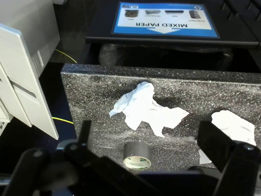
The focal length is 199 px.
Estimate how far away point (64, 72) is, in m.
0.420
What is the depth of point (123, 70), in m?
0.412
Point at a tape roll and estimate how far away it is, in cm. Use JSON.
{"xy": [137, 155], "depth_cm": 57.9}
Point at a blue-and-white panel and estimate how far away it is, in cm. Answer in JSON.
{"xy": [167, 20], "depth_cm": 61.0}
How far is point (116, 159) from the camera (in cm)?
69.5
